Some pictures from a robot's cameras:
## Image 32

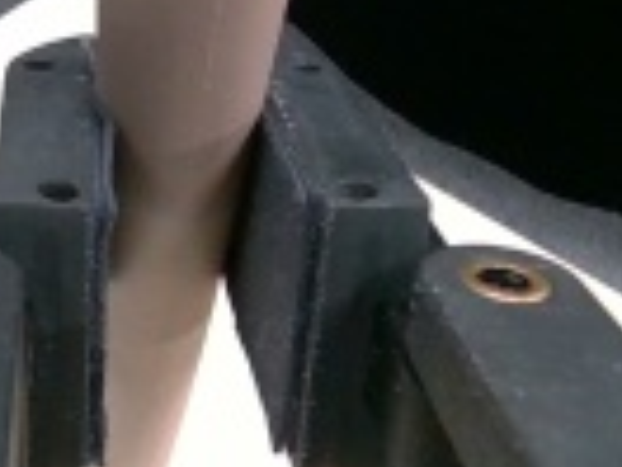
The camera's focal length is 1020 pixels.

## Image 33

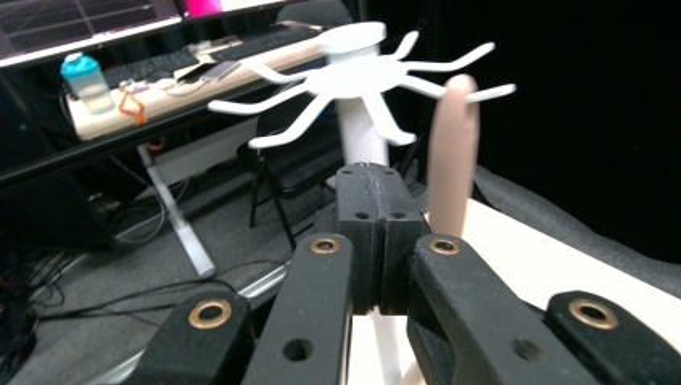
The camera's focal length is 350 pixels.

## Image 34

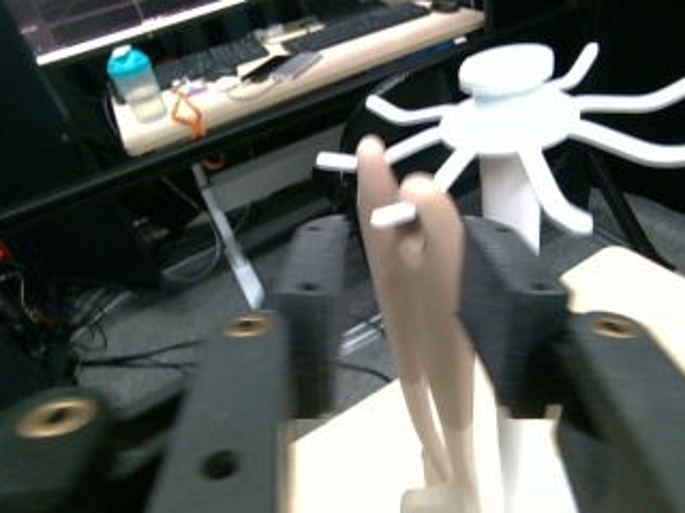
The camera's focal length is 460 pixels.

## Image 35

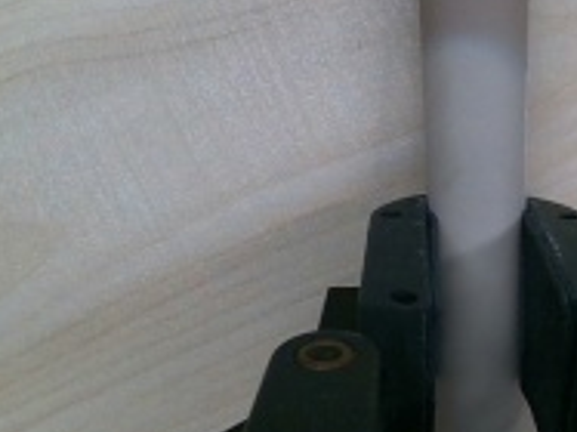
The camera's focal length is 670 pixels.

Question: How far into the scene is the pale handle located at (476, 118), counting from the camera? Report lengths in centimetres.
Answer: 8.6 centimetres

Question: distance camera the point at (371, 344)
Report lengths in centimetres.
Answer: 7.5 centimetres

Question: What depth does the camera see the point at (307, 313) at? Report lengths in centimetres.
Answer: 11.2 centimetres

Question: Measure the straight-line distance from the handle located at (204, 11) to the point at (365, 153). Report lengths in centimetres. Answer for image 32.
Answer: 1.9 centimetres

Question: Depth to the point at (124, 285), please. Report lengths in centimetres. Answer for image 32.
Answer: 10.9 centimetres

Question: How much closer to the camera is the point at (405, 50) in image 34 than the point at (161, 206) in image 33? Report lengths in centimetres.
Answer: 60.4 centimetres

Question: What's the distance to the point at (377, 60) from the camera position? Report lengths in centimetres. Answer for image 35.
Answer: 11.6 centimetres

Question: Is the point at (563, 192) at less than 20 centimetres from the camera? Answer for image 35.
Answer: Yes

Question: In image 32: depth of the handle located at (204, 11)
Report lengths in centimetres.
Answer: 8.3 centimetres

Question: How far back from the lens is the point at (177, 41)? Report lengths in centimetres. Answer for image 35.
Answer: 12.3 centimetres

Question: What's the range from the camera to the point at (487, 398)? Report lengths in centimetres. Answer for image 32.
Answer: 7.0 centimetres

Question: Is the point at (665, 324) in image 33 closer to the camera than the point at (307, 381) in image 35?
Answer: No

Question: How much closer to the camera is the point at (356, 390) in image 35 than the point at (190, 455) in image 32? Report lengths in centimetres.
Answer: 36.4 centimetres

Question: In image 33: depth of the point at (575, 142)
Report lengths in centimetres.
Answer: 117.0 centimetres

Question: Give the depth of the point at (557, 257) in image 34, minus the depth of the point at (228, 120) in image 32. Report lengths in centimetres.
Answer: 142.6 centimetres

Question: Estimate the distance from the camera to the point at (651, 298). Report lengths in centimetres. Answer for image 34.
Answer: 57.0 centimetres

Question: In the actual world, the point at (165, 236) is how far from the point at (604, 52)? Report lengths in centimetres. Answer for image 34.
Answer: 179.8 centimetres

